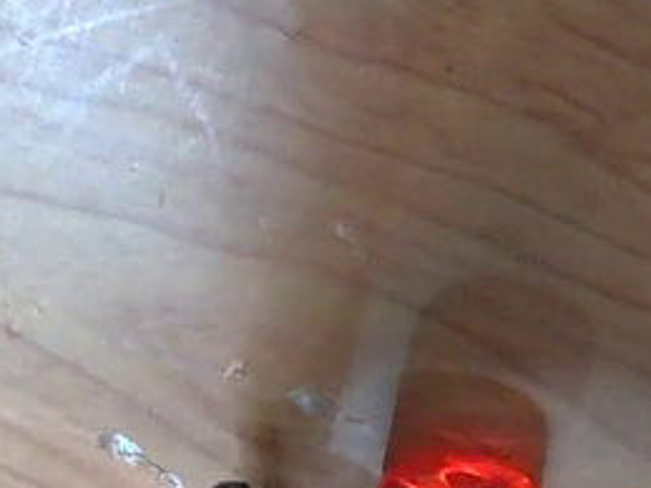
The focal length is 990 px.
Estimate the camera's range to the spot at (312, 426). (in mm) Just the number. 97
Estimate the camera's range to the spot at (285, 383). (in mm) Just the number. 94
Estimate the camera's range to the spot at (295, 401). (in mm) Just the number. 95
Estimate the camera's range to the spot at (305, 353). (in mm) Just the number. 92
